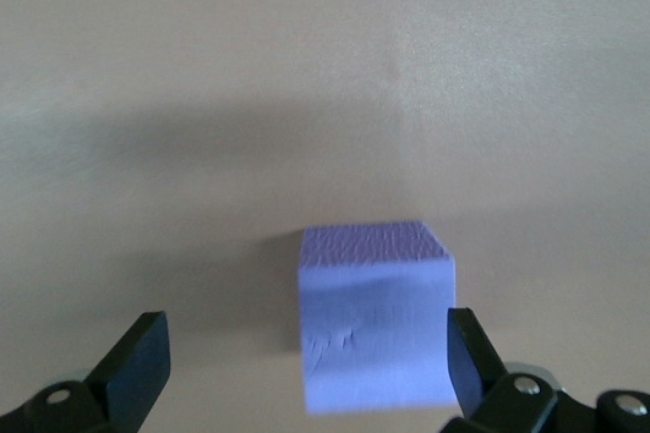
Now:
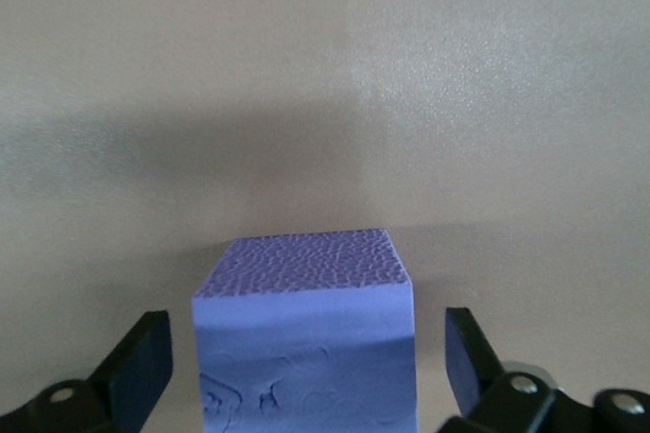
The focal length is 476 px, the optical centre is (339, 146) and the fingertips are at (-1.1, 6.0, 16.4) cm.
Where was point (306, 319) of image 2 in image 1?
[379, 284]
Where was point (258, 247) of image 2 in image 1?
[328, 234]
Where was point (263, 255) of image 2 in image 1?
[335, 239]
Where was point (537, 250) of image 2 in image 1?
[560, 237]
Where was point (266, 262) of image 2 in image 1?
[339, 245]
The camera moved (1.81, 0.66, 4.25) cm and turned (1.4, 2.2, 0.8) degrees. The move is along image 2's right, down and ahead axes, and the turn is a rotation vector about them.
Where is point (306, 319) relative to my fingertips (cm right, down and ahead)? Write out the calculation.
In image 1: (379, 284)
Lens distortion: small
Without the rotation = (379, 284) rotated by (-1.4, -2.2, -0.8) degrees = (363, 296)
Shift in x = 363 - 306 = 57 px
Pixels from centre = 363 - 339 = 24 px
Depth = (focal length * move right - pixels from centre * move ahead) / shift = (476 * 1.81 - 24 * 4.25) / 57 = (861.56 - 102) / 57 = 759.56 / 57 = 13.3 cm
Right of the camera = (x - centre x) * depth / focal length = (306 - 339) * 13.3 / 476 = -0.9 cm
Down from the camera = (y - centre y) * depth / focal length = (319 - 146) * 13.3 / 476 = 4.8 cm
From the fingertips = (right, down, depth) - fingertips = (-0.9, 4.8, 13.3) - (-1.1, 6.0, 16.4) = (0.2, -1.2, -3.1) cm
Between the fingers? maybe
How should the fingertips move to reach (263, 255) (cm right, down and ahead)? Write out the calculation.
In image 1: (335, 239)
Lens distortion: small
Without the rotation = (335, 239) rotated by (-1.4, -2.2, -0.8) degrees = (318, 251)
Shift in x = 318 - 263 = 55 px
Pixels from centre = 318 - 339 = -21 px
Depth = (focal length * move right - pixels from centre * move ahead) / shift = (476 * 1.81 - (-21) * 4.25) / 55 = (861.56 - (-89.25)) / 55 = 950.81 / 55 = 17.3 cm
Right of the camera = (x - centre x) * depth / focal length = (263 - 339) * 17.3 / 476 = -2.8 cm
Down from the camera = (y - centre y) * depth / focal length = (255 - 146) * 17.3 / 476 = 4.0 cm
From the fingertips = (right, down, depth) - fingertips = (-2.8, 4.0, 17.3) - (-1.1, 6.0, 16.4) = (-1.7, -2.0, 0.9) cm
Between the fingers? no
